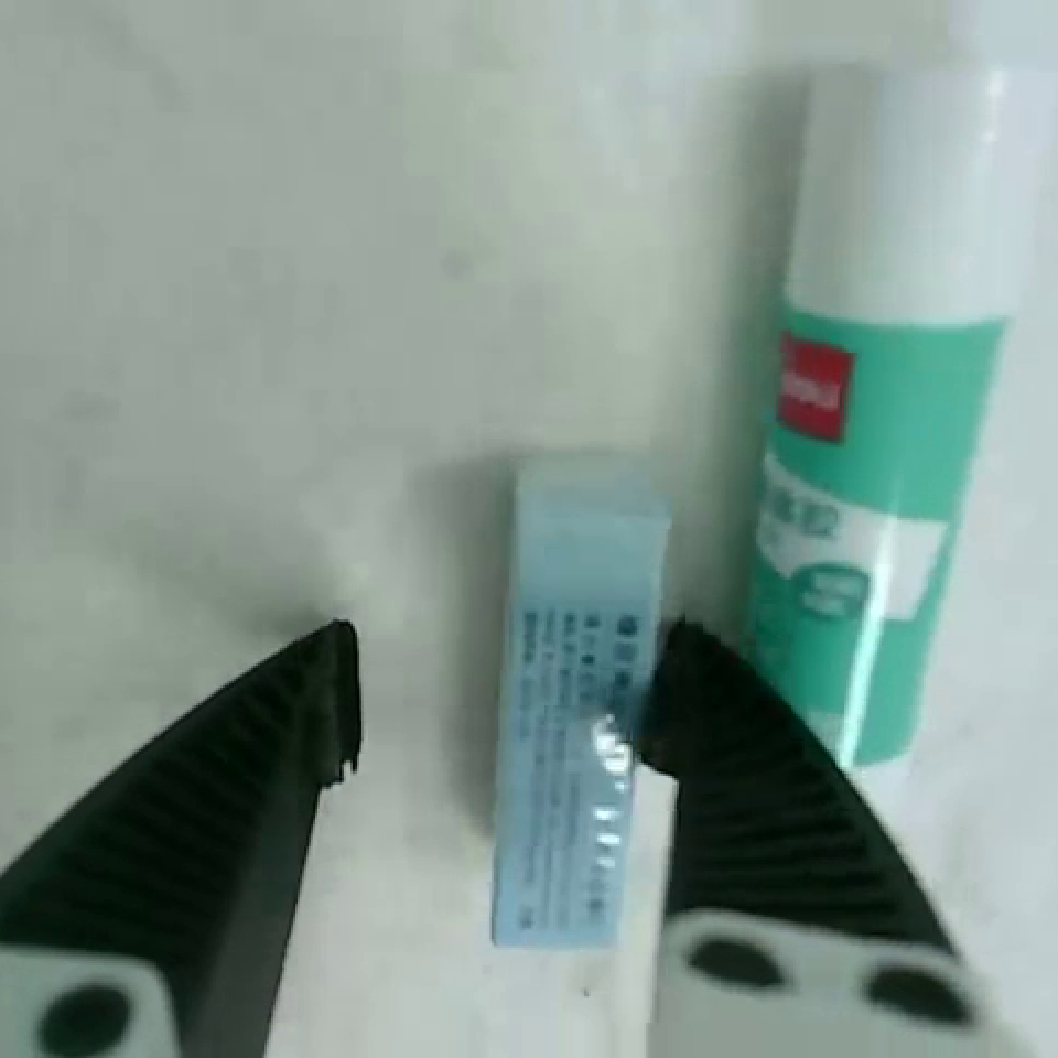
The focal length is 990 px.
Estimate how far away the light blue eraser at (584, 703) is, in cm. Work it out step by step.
Actual size ≈ 1.9 cm
Edges: (502, 697), (640, 707)
Apparent size = √((640 − 502)² + (707 − 697)²) = 138 px
Depth = focal length × actual size / apparent size = 990 × 1.9 / 138 = 13.6 cm
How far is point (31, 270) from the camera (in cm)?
13.9
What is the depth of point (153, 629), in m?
0.162
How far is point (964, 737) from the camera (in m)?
0.172
